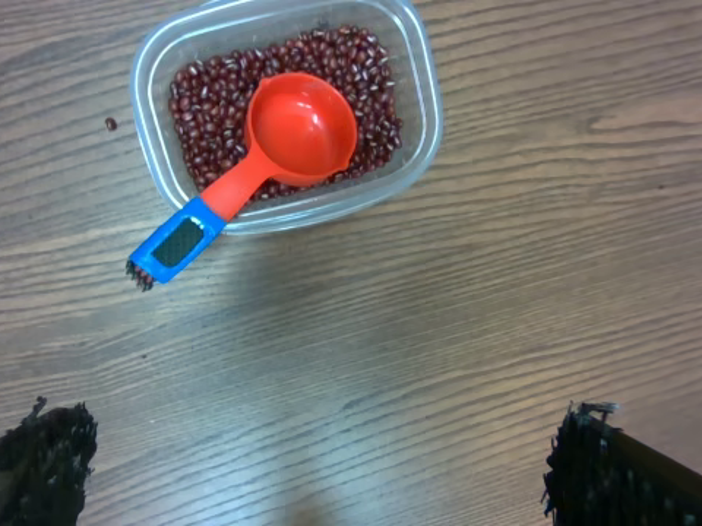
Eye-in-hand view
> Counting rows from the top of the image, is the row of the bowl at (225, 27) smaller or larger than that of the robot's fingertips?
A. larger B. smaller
B. smaller
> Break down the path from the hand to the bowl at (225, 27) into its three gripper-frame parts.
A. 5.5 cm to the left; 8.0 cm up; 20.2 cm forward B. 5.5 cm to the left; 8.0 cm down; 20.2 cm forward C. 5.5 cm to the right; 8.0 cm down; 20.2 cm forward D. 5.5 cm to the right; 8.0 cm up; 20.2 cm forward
A. 5.5 cm to the left; 8.0 cm up; 20.2 cm forward
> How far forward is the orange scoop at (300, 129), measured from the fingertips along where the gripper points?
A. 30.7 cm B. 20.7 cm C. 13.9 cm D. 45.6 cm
B. 20.7 cm
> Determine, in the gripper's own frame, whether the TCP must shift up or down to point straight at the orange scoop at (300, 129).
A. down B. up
B. up
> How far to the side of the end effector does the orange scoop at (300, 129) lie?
1.7 cm to the left.
